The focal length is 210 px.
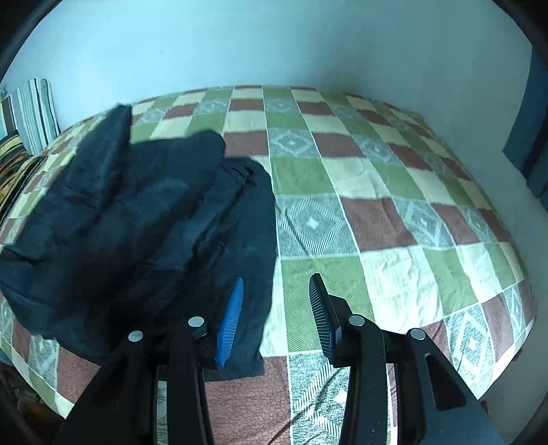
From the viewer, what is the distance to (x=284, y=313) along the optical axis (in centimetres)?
18.9

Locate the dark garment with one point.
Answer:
(136, 219)

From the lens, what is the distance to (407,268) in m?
0.220

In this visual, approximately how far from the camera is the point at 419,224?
0.266 meters

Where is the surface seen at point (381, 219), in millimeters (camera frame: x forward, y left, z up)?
(270, -146, 13)

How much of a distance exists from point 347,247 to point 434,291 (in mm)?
130

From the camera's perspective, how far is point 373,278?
0.700 feet

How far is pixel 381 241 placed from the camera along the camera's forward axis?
245 millimetres

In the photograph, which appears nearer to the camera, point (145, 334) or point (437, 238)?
point (145, 334)

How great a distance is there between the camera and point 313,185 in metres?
0.311

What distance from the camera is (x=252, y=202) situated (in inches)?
10.00

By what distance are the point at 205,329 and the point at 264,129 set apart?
43.5 cm

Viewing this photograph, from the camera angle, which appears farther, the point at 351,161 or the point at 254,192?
the point at 351,161

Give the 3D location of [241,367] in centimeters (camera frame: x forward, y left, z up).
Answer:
(14.8, 3.0, -11.7)

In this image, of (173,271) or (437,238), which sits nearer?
(173,271)

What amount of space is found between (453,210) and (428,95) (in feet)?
2.074

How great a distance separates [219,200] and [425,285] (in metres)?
0.272

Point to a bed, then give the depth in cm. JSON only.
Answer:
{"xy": [393, 212], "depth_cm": 28.0}

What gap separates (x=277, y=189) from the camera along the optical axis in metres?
0.297
